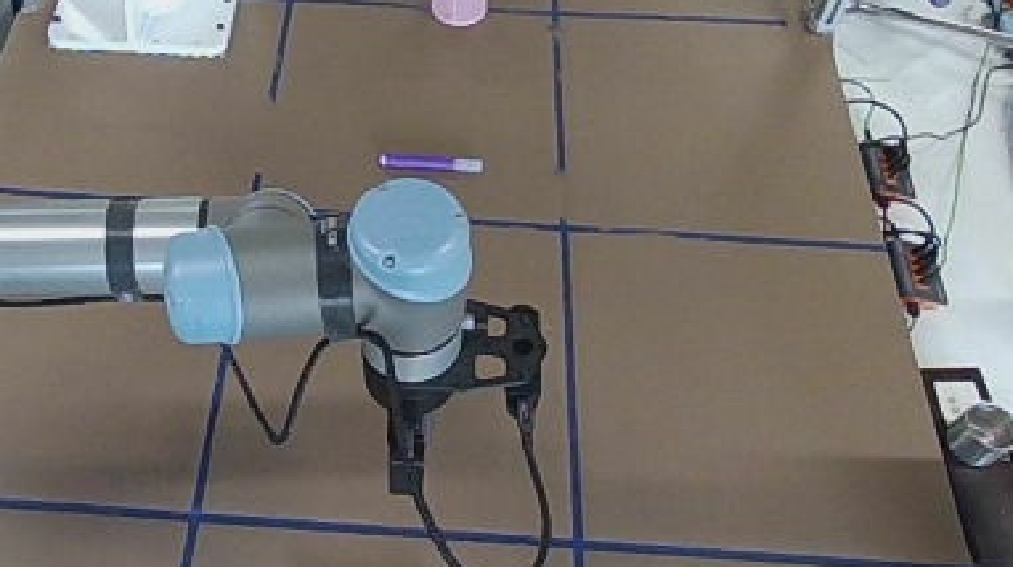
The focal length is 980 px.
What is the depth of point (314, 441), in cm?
107.3
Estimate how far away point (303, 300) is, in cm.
60.8
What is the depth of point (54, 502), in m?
1.034
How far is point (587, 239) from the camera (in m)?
1.232
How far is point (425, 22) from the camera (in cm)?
145.4
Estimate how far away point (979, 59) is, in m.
1.560
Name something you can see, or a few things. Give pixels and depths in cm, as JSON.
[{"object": "small steel cup", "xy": [982, 435], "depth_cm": 109.0}]
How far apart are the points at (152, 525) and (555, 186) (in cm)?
64.7
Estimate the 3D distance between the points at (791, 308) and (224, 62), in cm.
82.5
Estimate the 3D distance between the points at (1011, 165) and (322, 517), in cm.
114.1
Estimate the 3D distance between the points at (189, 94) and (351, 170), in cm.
26.5
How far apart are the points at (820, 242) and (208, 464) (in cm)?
79.4
